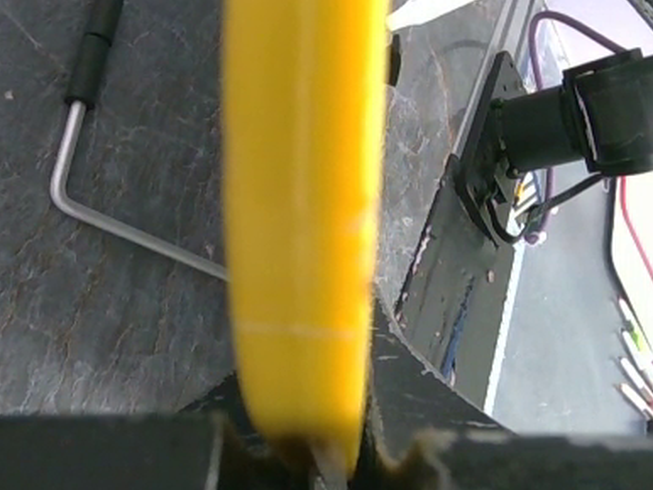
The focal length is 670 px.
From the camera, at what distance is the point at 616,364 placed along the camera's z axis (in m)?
0.750

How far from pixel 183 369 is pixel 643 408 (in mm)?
705

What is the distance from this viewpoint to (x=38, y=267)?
0.707 ft

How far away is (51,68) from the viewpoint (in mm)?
230

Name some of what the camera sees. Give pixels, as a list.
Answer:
- bent metal wire stand (95, 53)

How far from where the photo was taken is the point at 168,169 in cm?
26.5

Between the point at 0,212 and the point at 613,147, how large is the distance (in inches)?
15.89

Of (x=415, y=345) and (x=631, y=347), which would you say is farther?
(x=631, y=347)

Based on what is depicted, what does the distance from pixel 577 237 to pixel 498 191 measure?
0.253 m

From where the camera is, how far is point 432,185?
1.494 ft

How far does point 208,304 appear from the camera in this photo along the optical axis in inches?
10.73

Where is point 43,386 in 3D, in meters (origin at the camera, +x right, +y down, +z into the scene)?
(-0.089, 0.044, 0.211)

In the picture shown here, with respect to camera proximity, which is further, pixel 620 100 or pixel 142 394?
pixel 620 100

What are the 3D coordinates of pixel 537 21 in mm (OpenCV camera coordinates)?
(236, -251, 724)

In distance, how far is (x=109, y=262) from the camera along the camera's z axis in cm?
23.7

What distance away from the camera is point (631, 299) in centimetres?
83.8

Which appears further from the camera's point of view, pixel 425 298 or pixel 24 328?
pixel 425 298

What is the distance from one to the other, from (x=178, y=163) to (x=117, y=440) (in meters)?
0.245
